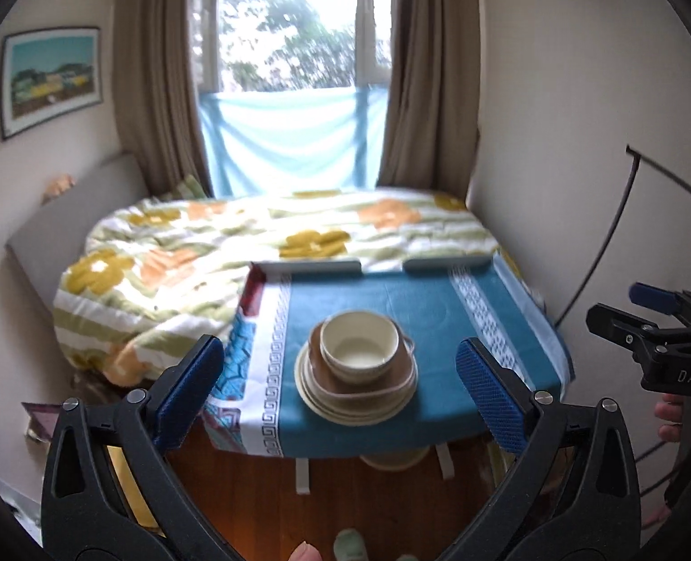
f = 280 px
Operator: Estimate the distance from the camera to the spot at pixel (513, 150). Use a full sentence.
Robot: The spot at pixel (513, 150) has a depth from the camera of 0.98 m.
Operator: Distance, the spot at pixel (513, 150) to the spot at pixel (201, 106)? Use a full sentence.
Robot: A string stretched from the spot at pixel (513, 150) to the spot at pixel (201, 106) would measure 1.69 m.
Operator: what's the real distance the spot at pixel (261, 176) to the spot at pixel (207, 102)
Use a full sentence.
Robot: The distance from the spot at pixel (261, 176) to the spot at pixel (207, 102) is 0.60 m.
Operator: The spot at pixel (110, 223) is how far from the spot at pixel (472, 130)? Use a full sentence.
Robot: A straight line from the spot at pixel (472, 130) to the spot at pixel (110, 223) would be 1.88 m long.
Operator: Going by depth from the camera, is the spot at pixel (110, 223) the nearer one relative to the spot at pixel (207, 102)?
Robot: yep
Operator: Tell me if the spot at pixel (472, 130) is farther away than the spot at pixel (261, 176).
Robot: nope
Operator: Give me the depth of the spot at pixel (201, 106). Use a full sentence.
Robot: From the lens, the spot at pixel (201, 106) is about 1.23 m away.
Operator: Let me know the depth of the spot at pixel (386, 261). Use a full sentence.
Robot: The spot at pixel (386, 261) appears at a camera distance of 0.98 m.
